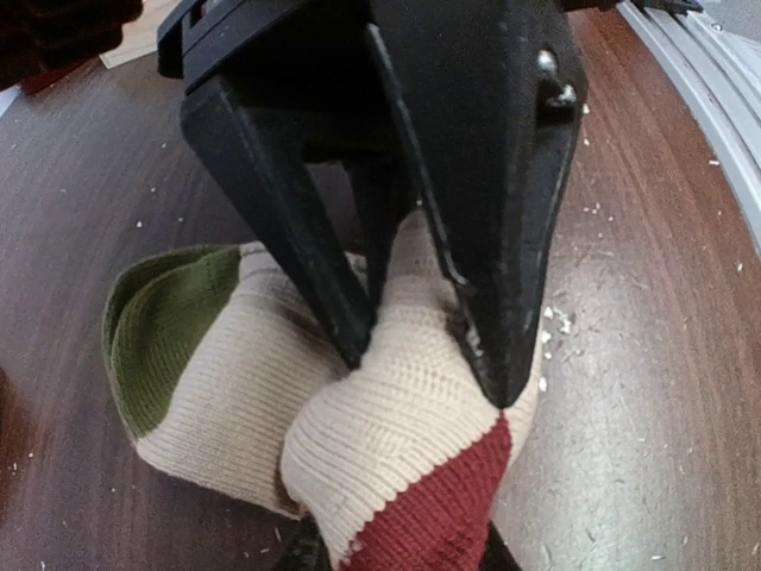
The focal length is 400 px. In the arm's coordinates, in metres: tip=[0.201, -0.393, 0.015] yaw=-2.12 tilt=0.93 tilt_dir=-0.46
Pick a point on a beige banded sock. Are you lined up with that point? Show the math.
Beige banded sock: at (404, 446)
Going straight down, the gripper lands at: (395, 501)
Error right in the image: about 0.008 m
Error up in the image: about 0.010 m
Image right, in the arm's axes = (cos(yaw), sin(yaw)) = (cos(-2.12), sin(-2.12)) = (-0.522, -0.853)
Image up, in the arm's axes = (-sin(yaw), cos(yaw)) = (0.853, -0.522)
Move = error right * image right + error up * image up = 0.008 * (-0.522, -0.853) + 0.010 * (0.853, -0.522) = (0.004, -0.012) m
Goal = tip + move = (0.201, -0.393) + (0.004, -0.012) = (0.205, -0.405) m
Distance to move = sqrt(0.004^2 + (-0.012)^2) = 0.013 m
Lined up (within 0.02 m)? 0.013 < 0.02, so yes
